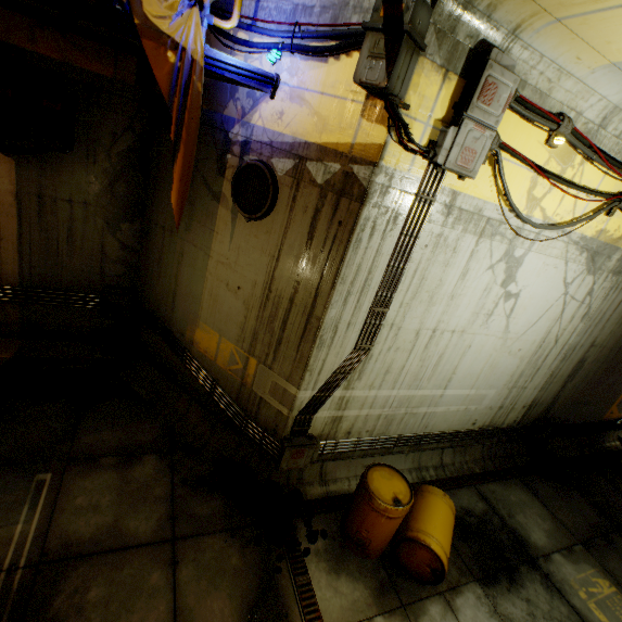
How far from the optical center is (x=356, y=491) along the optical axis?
5.43 metres

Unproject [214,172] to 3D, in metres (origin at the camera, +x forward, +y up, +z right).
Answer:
(5.31, 2.15, -1.48)

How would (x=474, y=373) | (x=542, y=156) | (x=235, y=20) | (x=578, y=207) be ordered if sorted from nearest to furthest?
(x=235, y=20) → (x=542, y=156) → (x=578, y=207) → (x=474, y=373)

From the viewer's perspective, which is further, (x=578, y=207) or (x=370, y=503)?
(x=578, y=207)

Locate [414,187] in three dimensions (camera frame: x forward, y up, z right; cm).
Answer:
(424, 153, 128)

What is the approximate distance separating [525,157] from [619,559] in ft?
26.2

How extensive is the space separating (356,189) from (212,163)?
2506 mm

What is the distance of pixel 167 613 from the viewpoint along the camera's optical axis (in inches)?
165

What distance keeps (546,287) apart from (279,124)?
5.28m

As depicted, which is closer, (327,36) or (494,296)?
(327,36)

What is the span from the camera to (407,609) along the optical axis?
498 centimetres

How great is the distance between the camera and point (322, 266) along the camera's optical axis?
4.61 meters

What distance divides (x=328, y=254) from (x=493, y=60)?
2742 mm

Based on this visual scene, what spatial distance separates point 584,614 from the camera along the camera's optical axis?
5.66m

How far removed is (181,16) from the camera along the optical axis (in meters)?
3.89

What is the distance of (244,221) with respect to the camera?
5183 mm

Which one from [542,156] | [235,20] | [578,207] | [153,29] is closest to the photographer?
[153,29]

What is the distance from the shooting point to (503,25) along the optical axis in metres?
3.54

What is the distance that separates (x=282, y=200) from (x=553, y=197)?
403 centimetres

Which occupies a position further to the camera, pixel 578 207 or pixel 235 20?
pixel 578 207

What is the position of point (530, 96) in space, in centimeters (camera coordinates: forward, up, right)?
(417, 264, 269)

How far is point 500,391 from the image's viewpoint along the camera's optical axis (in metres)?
7.31

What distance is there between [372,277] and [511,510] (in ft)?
20.1
